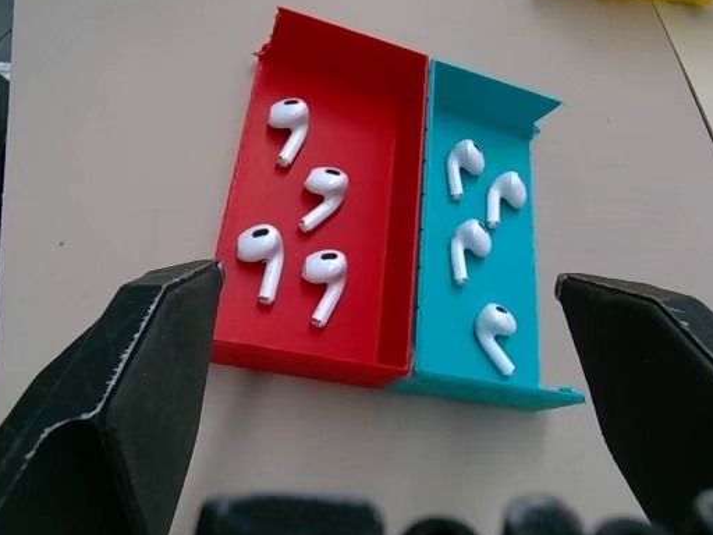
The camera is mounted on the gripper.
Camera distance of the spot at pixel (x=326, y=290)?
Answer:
216 millimeters
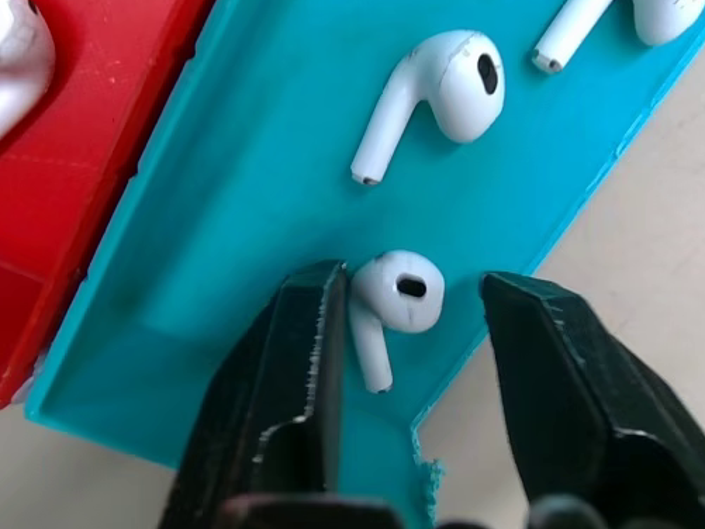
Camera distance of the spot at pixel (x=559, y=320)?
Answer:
80 millimeters
